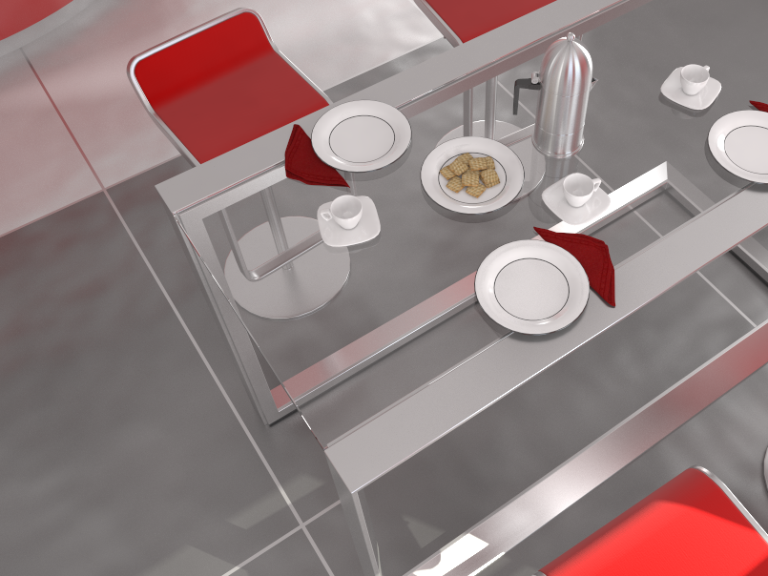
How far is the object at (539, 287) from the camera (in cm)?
159.1
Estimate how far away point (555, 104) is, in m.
1.66
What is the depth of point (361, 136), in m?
1.82
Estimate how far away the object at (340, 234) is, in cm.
168.5
